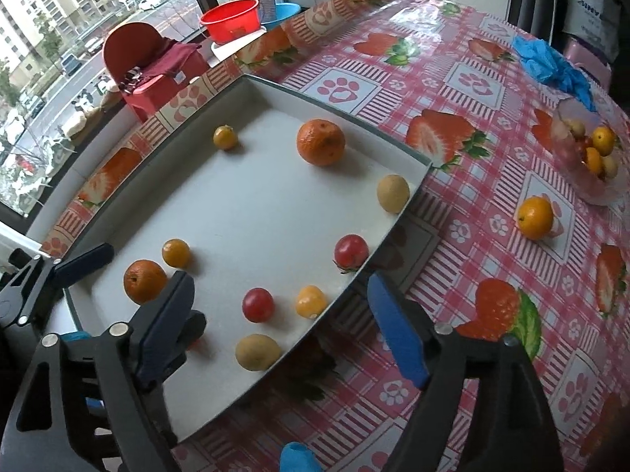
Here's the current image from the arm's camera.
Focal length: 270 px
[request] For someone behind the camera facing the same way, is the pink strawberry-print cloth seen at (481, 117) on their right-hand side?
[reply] yes
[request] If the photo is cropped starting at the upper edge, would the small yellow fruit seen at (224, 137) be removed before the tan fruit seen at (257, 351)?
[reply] yes
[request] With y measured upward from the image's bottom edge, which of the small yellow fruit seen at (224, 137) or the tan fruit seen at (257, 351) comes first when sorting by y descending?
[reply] the small yellow fruit
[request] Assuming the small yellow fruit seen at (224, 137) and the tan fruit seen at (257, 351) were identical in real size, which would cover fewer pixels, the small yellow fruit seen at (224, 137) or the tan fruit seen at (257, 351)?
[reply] the small yellow fruit
